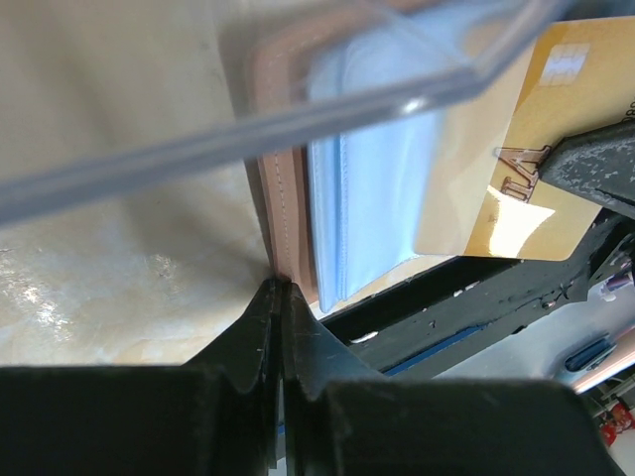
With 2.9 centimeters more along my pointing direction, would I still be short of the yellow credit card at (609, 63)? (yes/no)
No
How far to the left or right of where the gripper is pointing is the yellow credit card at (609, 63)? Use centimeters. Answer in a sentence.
To be in line with the yellow credit card at (609, 63), the fingertips should slide 8.1 centimeters to the right.
